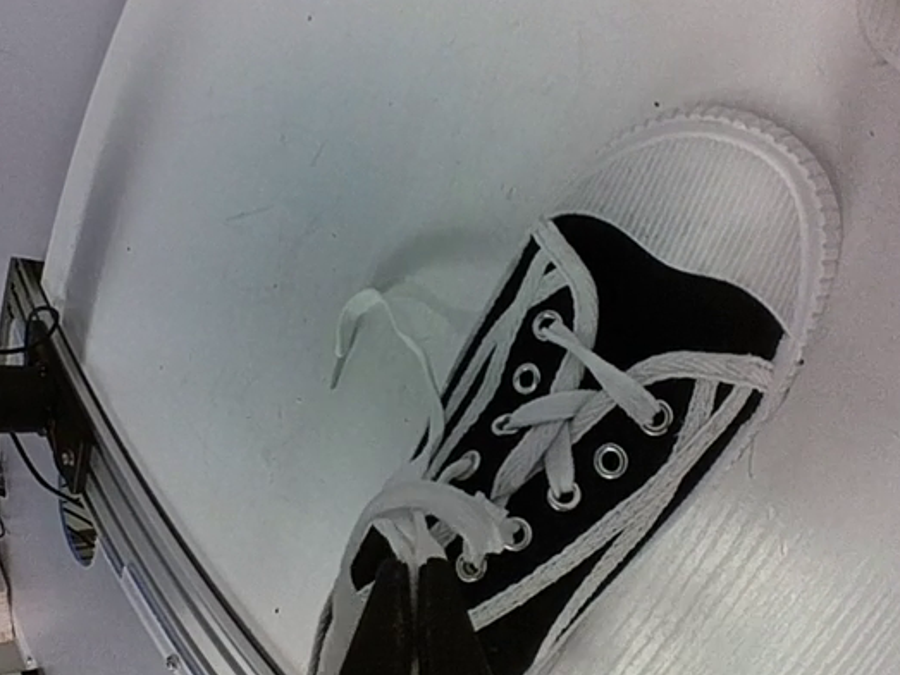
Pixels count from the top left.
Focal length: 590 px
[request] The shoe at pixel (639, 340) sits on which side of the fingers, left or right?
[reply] right
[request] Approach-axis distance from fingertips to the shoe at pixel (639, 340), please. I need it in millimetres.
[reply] Looks like 60 millimetres.
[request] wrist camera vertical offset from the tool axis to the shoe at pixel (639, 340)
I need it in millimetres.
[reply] It's 10 millimetres up.
